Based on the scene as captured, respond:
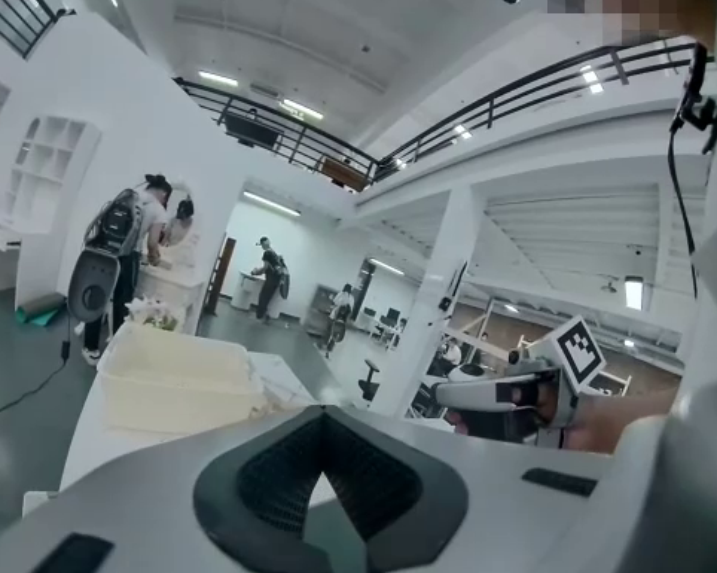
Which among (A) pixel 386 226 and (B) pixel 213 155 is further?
(A) pixel 386 226

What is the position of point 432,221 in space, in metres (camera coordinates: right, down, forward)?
(1.129, -0.989, 3.365)

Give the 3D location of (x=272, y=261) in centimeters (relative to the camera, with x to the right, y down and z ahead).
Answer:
(-156.4, -48.1, 392.5)

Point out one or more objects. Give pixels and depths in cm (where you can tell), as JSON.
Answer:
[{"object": "white desk", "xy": [84, 456]}, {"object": "person", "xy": [130, 261], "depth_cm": 105.5}, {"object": "cream container", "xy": [179, 374], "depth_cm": 51.0}]

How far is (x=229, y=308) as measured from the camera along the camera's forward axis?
12.312 ft

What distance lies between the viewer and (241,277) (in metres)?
3.90

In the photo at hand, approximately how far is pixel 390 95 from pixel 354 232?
11.173 ft

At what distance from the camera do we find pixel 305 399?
750 millimetres

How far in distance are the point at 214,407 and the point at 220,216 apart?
2.08 m

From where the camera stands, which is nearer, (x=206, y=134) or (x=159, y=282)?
(x=159, y=282)

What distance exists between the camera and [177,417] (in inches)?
13.08

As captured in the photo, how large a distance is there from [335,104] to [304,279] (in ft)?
16.04

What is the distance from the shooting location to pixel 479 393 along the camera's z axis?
0.648 ft

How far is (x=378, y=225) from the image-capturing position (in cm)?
414.0

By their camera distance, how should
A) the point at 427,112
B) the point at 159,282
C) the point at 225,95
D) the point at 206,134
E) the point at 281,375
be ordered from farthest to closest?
the point at 427,112, the point at 225,95, the point at 206,134, the point at 159,282, the point at 281,375

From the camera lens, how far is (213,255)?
1.90 meters

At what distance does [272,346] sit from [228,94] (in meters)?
4.50

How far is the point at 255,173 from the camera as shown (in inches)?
125.59
